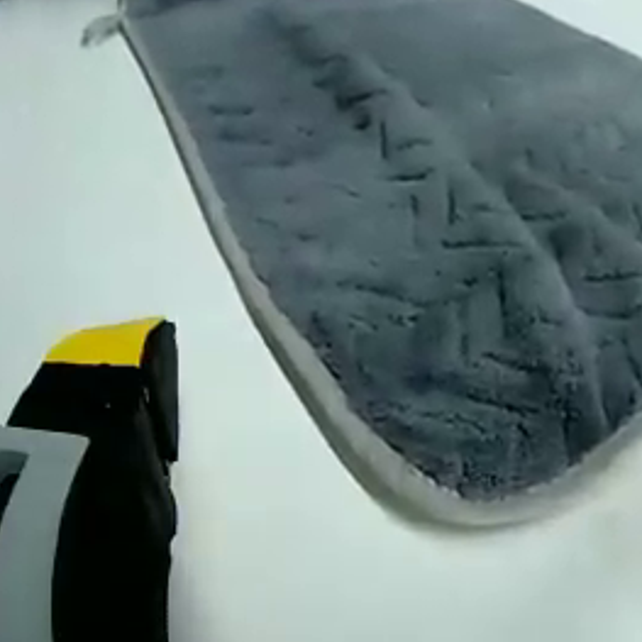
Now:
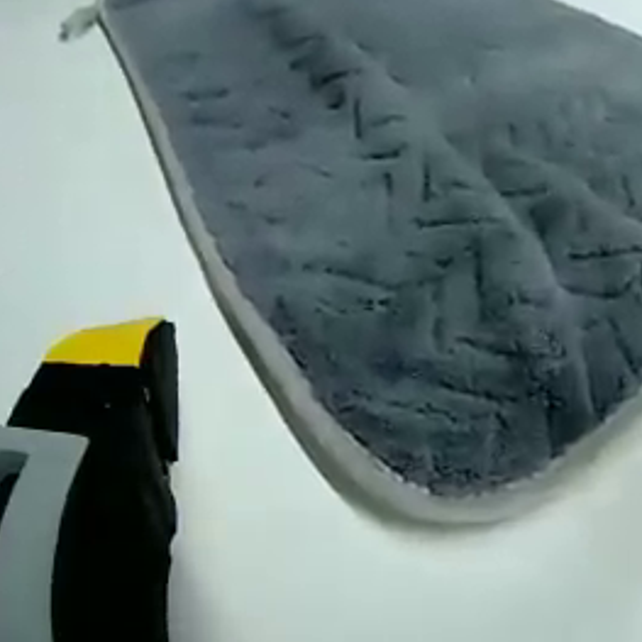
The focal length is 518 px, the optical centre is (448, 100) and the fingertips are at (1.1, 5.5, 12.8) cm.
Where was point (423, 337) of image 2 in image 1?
[450, 352]
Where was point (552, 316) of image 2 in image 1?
[570, 334]
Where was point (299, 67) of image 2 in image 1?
[323, 86]
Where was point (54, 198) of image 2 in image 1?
[83, 207]
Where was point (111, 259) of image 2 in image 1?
[135, 265]
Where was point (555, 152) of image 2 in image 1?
[570, 178]
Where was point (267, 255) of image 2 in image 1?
[300, 271]
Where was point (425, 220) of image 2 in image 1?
[451, 242]
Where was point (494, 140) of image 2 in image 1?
[513, 165]
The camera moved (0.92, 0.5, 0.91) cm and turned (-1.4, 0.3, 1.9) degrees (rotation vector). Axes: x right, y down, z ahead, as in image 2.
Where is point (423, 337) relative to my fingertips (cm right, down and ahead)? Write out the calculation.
In image 1: (450, 352)
Lens distortion: too large to triangulate
Depth by eye ≈ 12.8 cm
Right of the camera ≈ -0.7 cm
Down from the camera ≈ 6.3 cm
From the fingertips = (right, down, depth) − fingertips = (-0.7, 6.3, 12.8) − (1.1, 5.5, 12.8) = (-1.8, 0.8, 0.0) cm
Would closing now pinch that exact spot? yes
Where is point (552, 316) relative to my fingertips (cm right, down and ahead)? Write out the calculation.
In image 1: (570, 334)
Lens distortion: too large to triangulate
Depth by eye ≈ 13.7 cm
Right of the camera ≈ 3.0 cm
Down from the camera ≈ 6.2 cm
From the fingertips = (right, down, depth) − fingertips = (3.0, 6.2, 13.7) − (1.1, 5.5, 12.8) = (1.9, 0.7, 0.9) cm
Would closing now pinch that exact spot? maybe
